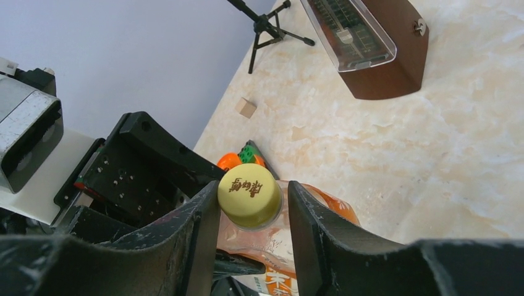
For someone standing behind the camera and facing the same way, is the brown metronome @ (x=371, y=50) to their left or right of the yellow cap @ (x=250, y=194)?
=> Right.
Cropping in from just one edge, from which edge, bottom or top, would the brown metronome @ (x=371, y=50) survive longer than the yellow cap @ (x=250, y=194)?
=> Bottom.
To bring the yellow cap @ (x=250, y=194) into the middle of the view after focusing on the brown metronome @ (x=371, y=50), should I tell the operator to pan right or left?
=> Left.
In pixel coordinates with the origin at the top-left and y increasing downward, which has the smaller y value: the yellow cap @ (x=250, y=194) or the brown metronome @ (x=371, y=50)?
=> The brown metronome.
